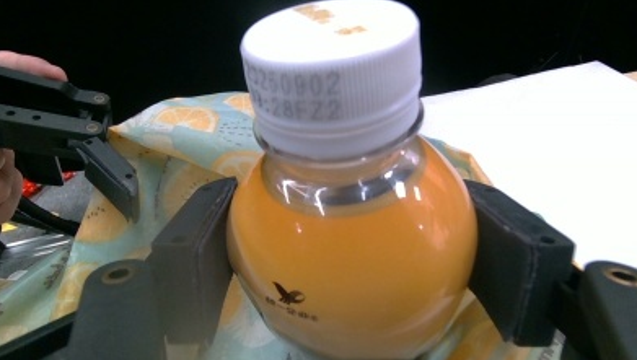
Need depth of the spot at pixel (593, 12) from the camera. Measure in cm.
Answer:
Approximately 105.6 centimeters.
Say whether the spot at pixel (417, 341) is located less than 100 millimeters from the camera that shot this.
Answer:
Yes.
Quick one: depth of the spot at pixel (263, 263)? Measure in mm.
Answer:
Somewhere near 72 millimeters.
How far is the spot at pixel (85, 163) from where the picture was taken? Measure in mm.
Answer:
159 millimeters from the camera.
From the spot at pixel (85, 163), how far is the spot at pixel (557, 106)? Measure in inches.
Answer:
14.2 inches
